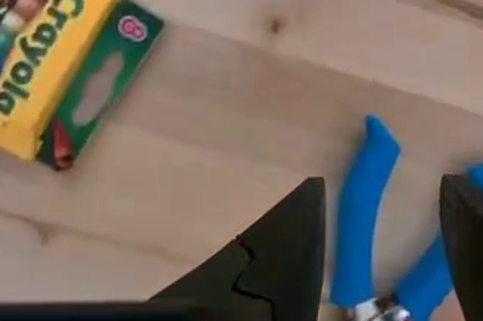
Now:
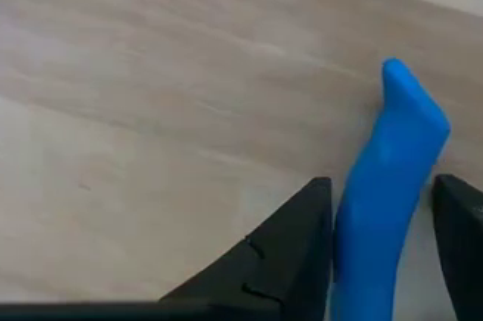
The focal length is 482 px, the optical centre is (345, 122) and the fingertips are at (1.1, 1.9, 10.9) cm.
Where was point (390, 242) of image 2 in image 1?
[368, 207]
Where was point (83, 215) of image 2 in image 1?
[185, 201]
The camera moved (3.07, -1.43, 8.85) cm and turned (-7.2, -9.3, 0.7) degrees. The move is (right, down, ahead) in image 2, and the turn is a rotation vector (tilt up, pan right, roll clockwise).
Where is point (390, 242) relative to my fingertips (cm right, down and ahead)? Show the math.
Match in image 1: (368, 207)
Lens distortion: small
With the camera's turn undone = (368, 207) rotated by (7.2, 9.3, -0.7) degrees = (448, 146)
Parallax in y = 146 - 242 = -96 px
Pixels from centre = 146 - 122 = 24 px
Depth = (focal length × move down - pixels from centre × move ahead) / parallax = (482 × (-1.43) - 24 × 8.85) / (-96) = (-689.26 - 212.4) / (-96) = -901.66 / (-96) = 9.4 cm
Right of the camera = (x - centre x) × depth / focal length = (390 - 345) × 9.4 / 482 = 0.9 cm
Down from the camera = (y - centre y) × depth / focal length = (242 - 122) × 9.4 / 482 = 2.3 cm
Offset = (right, down, depth) - fingertips = (0.9, 2.3, 9.4) - (1.1, 1.9, 10.9) = (-0.2, 0.4, -1.5) cm
Between the fingers? yes
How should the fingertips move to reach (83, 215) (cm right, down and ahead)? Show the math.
Match in image 1: (185, 201)
Lens distortion: small
With the camera's turn undone = (185, 201) rotated by (7.2, 9.3, -0.7) degrees = (270, 139)
Parallax in x = 270 - 83 = 187 px
Pixels from centre = 270 - 345 = -75 px
Depth = (focal length × move right - pixels from centre × move ahead) / parallax = (482 × 3.07 - (-75) × 8.85) / 187 = (1479.74 - (-663.75)) / 187 = 2143.49 / 187 = 11.5 cm
Right of the camera = (x - centre x) × depth / focal length = (83 - 345) × 11.5 / 482 = -6.3 cm
Down from the camera = (y - centre y) × depth / focal length = (215 - 122) × 11.5 / 482 = 2.2 cm
Offset = (right, down, depth) - fingertips = (-6.3, 2.2, 11.5) - (1.1, 1.9, 10.9) = (-7.4, 0.3, 0.6) cm
Between the fingers? no
